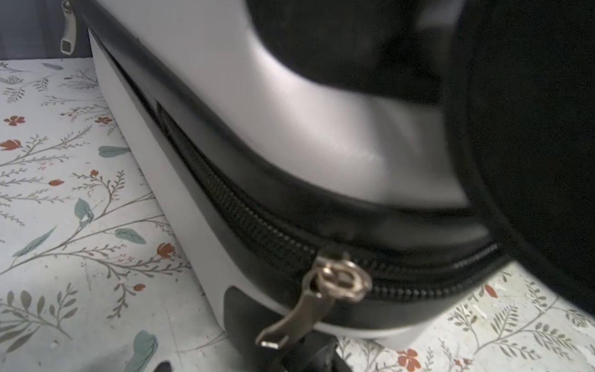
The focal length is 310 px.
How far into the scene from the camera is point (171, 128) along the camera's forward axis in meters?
0.111

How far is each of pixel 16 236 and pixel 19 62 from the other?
0.280m

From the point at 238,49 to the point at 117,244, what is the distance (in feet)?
0.554

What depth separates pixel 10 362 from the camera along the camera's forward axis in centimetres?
12.5

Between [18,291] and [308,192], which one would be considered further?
[18,291]

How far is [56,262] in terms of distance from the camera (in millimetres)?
167

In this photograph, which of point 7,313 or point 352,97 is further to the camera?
point 7,313

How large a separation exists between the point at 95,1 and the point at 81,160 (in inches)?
5.11

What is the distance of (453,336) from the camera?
0.213 meters

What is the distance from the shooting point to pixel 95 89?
1.092ft

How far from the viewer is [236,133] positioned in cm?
8.2

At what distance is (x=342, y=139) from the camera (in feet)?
0.233

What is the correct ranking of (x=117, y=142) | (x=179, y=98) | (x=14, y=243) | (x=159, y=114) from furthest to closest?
(x=117, y=142)
(x=14, y=243)
(x=159, y=114)
(x=179, y=98)

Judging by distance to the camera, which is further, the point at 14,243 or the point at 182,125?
the point at 14,243

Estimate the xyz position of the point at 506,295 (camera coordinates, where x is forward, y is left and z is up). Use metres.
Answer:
(0.257, -0.152, -0.076)

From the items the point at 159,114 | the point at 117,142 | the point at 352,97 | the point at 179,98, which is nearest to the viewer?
the point at 352,97

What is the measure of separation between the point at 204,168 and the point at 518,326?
0.792 feet

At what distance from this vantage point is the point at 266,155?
7.7 cm

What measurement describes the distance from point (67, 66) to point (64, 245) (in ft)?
0.931

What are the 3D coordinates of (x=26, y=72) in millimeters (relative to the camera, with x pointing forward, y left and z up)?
(321, 311, 122)

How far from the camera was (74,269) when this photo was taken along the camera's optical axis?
0.168 metres

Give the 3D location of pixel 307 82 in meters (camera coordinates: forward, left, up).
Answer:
(0.073, -0.002, 0.021)
